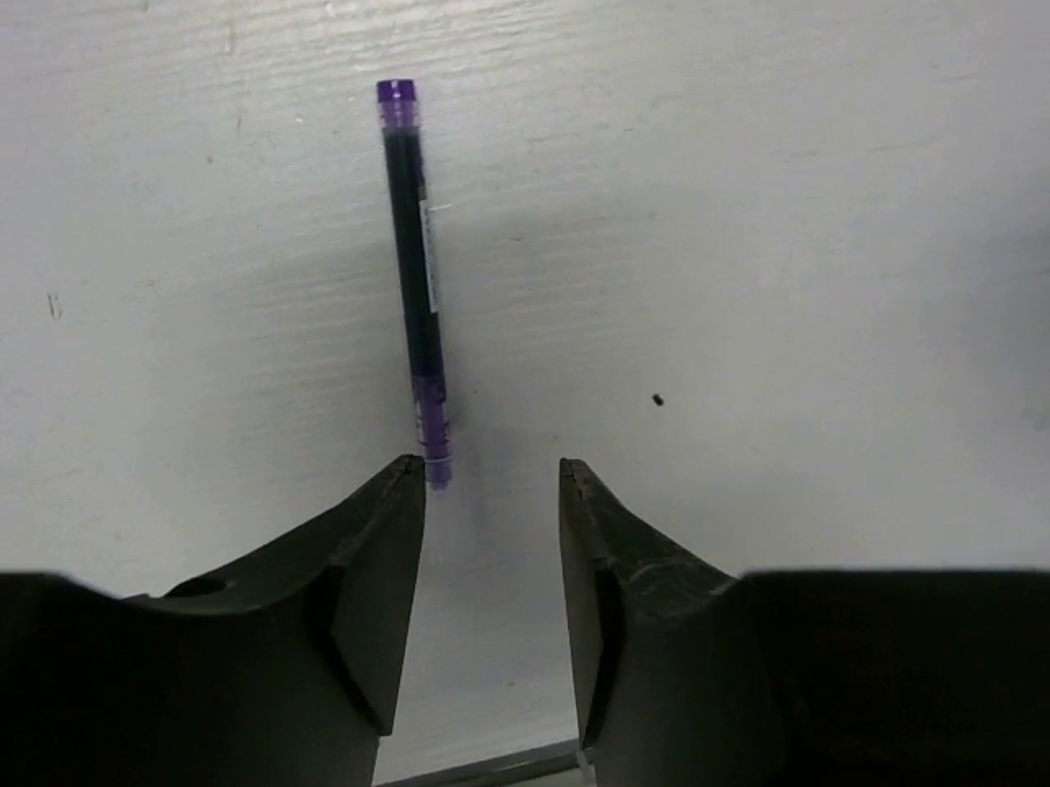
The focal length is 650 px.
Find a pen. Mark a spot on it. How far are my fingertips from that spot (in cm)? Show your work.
Where the fingertips would meet: at (489, 472), depth ~ 14.9 cm
Pen: at (399, 113), depth ~ 16.2 cm
Forward = object depth - fingertip depth = 16.2 - 14.9 = 1.3 cm
Right of the fingertips ~ -2.3 cm
Down from the fingertips ~ -8.9 cm
Distance = sqrt(forward**2 + right**2 + down**2) = sqrt(1.3**2 + (-2.3)**2 + (-8.9)**2) = 9.3 cm
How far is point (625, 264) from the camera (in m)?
0.19
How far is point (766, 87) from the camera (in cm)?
17.6
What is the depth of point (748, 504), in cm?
22.7
